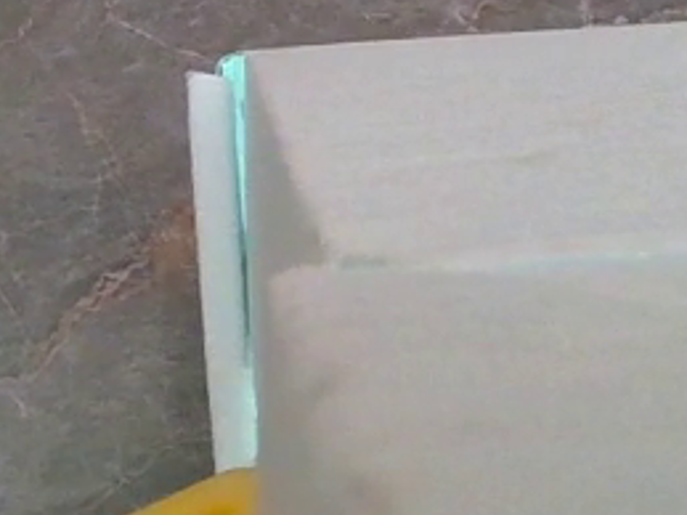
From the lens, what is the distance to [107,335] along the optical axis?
0.176m

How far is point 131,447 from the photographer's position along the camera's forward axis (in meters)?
0.172

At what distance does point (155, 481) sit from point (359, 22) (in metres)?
0.094

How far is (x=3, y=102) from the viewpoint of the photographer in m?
0.183

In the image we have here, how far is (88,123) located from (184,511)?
11.4cm

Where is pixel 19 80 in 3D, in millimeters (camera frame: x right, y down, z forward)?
(-59, -32, 185)

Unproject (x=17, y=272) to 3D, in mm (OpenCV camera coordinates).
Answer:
(-55, 2, 176)

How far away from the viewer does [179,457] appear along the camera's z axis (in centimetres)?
17.3

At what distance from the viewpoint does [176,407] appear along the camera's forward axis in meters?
0.175

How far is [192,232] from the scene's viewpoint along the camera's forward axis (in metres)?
0.184

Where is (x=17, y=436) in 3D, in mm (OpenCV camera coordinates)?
(-52, 28, 169)

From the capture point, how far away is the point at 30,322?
174 millimetres

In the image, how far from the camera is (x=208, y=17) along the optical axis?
19.7 cm

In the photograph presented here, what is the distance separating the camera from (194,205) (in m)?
0.184

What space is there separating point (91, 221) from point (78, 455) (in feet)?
0.128
